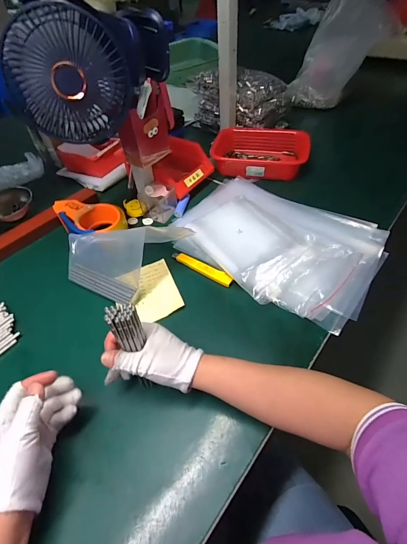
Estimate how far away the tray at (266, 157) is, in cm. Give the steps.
Edge pixels: (209, 151), (308, 156)
Actual size parallel to the image plane ≈ 23.3 cm
Apparent size = sqrt((308 - 209)^2 + (156 - 151)^2) = 99 px
Focal length ≈ 300 px
Distance from the camera = focal length * actual size / apparent size = 300 * 23.3 / 99 = 70.6 cm
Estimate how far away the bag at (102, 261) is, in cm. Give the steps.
Edge pixels: (68, 265), (141, 265)
Actual size parallel to the image plane ≈ 11.8 cm
Apparent size = 141 - 68 = 73 px
Distance from the camera = focal length * actual size / apparent size = 300 * 11.8 / 73 = 48.5 cm
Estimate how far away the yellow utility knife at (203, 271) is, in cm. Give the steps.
Edge pixels: (173, 253), (231, 284)
Actual size parallel to the image plane ≈ 11.4 cm
Apparent size = sqrt((231 - 173)^2 + (284 - 253)^2) = 66 px
Distance from the camera = focal length * actual size / apparent size = 300 * 11.4 / 66 = 51.8 cm
